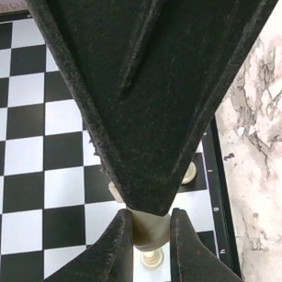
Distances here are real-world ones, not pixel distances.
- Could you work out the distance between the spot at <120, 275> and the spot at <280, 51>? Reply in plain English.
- Straight line: 321 millimeters.
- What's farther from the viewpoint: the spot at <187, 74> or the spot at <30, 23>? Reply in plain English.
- It's the spot at <30, 23>.
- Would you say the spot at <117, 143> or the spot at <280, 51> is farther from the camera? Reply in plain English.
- My answer is the spot at <280, 51>.
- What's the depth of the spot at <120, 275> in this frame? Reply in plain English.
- About 94 millimeters from the camera.
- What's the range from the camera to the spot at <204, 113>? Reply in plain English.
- Roughly 103 millimeters from the viewpoint.
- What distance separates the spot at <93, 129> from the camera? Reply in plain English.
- 101 millimeters from the camera.
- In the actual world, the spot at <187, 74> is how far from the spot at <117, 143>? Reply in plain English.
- Straight line: 25 millimeters.
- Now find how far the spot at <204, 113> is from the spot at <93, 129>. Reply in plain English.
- Straight line: 29 millimeters.
